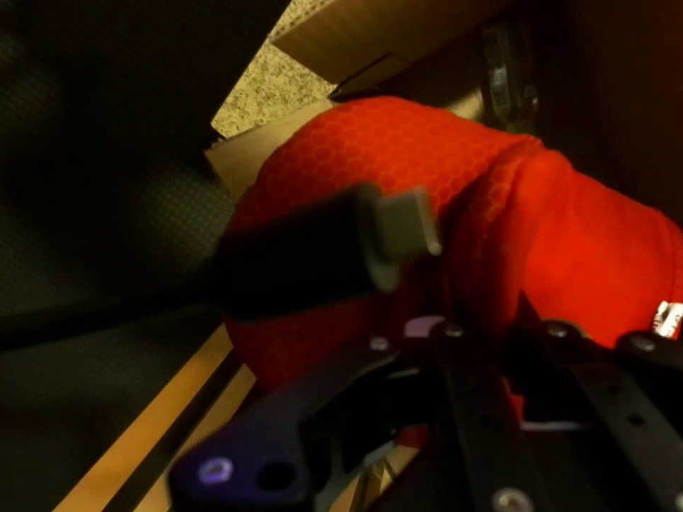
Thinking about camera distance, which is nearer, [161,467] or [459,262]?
[459,262]

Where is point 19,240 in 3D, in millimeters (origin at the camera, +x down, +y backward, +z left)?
(-39, -1415, 823)

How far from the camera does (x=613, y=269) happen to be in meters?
0.162

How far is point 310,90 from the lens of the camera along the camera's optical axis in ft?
1.503

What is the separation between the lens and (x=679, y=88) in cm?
21.4

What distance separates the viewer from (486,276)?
14.1 centimetres

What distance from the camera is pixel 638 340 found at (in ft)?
0.382

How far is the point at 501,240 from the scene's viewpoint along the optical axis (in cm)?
14.0

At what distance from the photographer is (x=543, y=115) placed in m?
0.413

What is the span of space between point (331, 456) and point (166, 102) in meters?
1.275

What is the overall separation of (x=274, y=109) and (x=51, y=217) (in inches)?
44.64

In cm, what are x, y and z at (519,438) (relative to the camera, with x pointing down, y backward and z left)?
(3.0, -8.2, -2.9)

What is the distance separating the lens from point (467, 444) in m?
0.081

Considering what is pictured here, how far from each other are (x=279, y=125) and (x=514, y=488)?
0.209 m

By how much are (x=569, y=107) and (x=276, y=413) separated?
15.59 inches

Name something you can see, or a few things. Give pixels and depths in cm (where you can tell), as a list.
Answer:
- loose cable plug [400,227]
- box [643,121]: 28.9 cm

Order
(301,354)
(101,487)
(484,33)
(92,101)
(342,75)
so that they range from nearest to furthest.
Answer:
(301,354) < (342,75) < (484,33) < (101,487) < (92,101)

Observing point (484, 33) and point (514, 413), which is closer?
point (514, 413)
